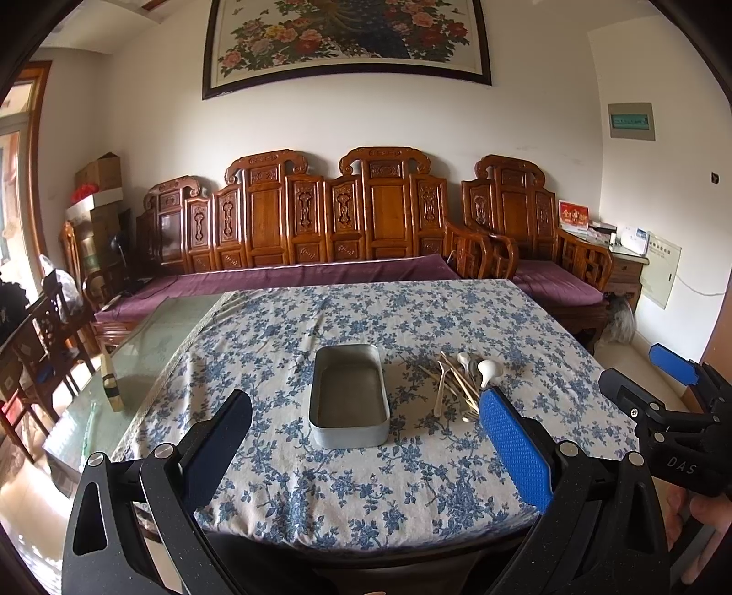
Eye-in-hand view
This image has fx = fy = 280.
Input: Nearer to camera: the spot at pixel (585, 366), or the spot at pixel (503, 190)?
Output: the spot at pixel (585, 366)
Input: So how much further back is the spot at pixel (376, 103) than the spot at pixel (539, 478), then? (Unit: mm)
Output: Depth difference is 1248 mm.
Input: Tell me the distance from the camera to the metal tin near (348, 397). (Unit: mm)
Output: Its depth is about 498 mm.
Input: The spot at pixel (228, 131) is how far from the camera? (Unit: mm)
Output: Approximately 1325 mm.
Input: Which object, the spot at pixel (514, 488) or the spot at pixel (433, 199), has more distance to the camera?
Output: The spot at pixel (433, 199) lies farther out.
